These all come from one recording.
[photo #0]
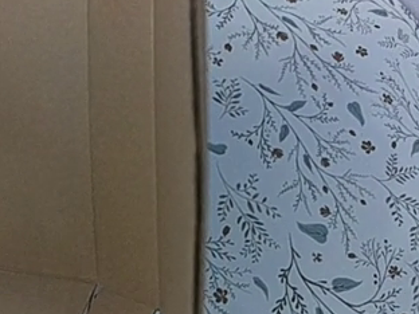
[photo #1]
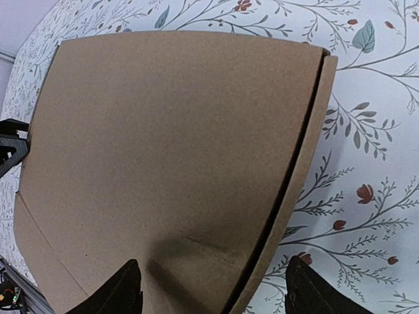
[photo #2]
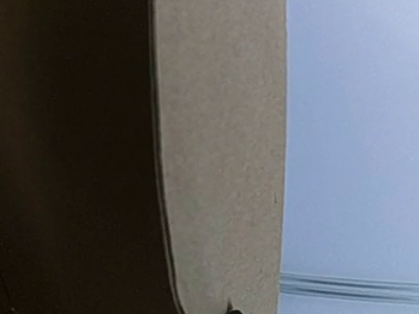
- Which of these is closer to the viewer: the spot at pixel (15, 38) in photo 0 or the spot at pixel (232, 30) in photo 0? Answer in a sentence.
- Comparing the spot at pixel (15, 38) in photo 0 and the spot at pixel (232, 30) in photo 0, the smaller distance from the camera belongs to the spot at pixel (15, 38) in photo 0.
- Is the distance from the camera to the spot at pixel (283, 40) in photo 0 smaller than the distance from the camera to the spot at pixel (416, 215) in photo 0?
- no
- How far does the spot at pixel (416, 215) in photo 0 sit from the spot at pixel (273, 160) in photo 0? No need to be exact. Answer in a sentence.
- Between the spot at pixel (273, 160) in photo 0 and the spot at pixel (416, 215) in photo 0, the distance is 174 mm.
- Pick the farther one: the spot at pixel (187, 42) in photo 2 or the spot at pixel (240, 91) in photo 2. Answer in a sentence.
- Of the spot at pixel (187, 42) in photo 2 and the spot at pixel (240, 91) in photo 2, the one farther from the camera is the spot at pixel (240, 91) in photo 2.
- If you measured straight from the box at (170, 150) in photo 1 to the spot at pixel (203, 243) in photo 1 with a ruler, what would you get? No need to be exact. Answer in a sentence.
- Going straight from the box at (170, 150) in photo 1 to the spot at pixel (203, 243) in photo 1 covers 43 mm.
